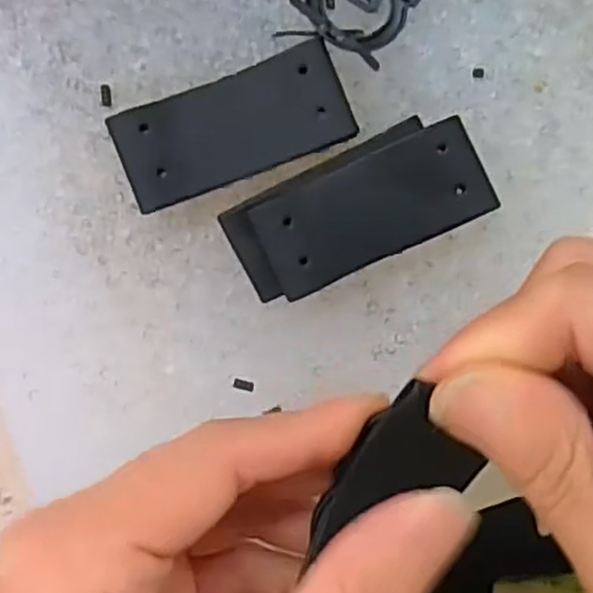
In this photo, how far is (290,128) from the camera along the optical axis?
19.6 cm

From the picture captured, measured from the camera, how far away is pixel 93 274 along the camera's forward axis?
8.08 inches

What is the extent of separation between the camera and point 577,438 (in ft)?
0.466

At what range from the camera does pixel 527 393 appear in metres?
0.143

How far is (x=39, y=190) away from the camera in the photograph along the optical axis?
0.666 feet

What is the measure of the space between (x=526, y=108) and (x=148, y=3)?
10.8cm

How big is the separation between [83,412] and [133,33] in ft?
0.344

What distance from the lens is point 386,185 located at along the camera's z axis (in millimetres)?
193

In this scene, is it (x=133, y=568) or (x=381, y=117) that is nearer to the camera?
(x=133, y=568)

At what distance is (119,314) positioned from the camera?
0.206 metres

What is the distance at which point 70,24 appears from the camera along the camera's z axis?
20.3cm

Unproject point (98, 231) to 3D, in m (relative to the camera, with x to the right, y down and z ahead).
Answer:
(-0.054, -0.018, 0.205)

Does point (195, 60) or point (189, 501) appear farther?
point (195, 60)

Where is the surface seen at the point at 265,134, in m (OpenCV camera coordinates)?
(-0.008, -0.043, 0.196)

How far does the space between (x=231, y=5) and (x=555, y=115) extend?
9.4cm

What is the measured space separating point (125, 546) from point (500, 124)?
0.476 ft

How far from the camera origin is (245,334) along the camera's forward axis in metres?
0.206

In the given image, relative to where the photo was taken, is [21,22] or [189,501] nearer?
[189,501]

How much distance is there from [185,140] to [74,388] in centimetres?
7.5

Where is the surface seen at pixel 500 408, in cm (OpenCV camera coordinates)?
(3.9, 2.2, 14.4)

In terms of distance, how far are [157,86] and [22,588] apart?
0.130 metres
